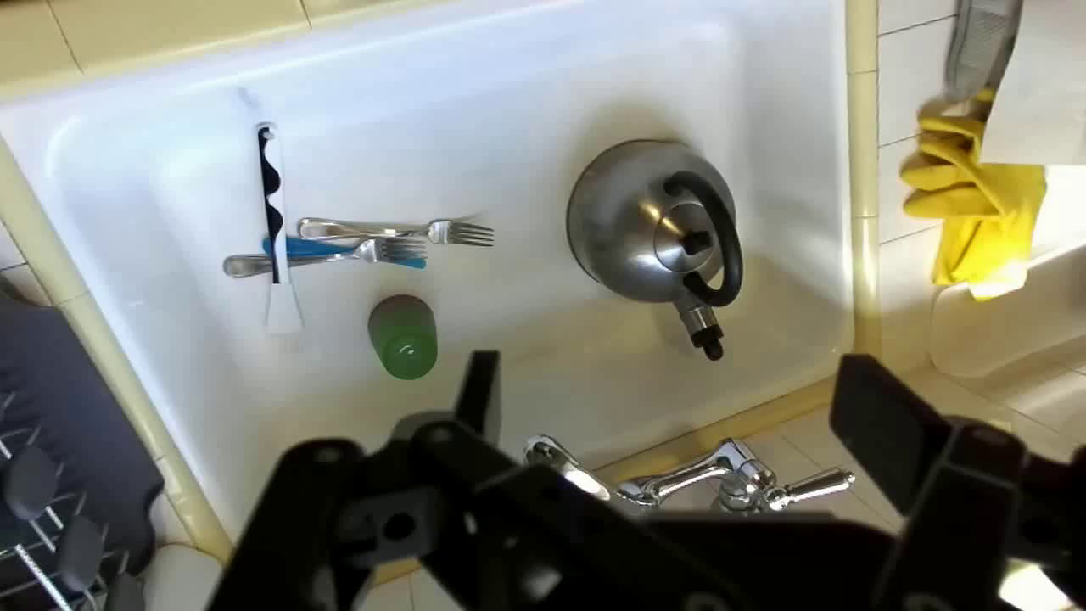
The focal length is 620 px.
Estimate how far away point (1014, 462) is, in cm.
10.8
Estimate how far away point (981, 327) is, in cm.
81.0
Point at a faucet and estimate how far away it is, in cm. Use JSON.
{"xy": [752, 493], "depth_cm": 54.9}
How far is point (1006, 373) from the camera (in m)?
0.786
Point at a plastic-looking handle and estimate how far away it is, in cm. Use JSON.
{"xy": [688, 181], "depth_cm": 60.7}
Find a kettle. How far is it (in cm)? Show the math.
Pixel: (650, 217)
Endpoints: (629, 298), (716, 171)
Apparent size = sqrt((716 - 629)^2 + (298 - 171)^2) = 154 px
True size ≈ 17.5 cm
Distance from the camera = focal length * true size / apparent size = 620 * 17.5 / 154 = 70.5 cm
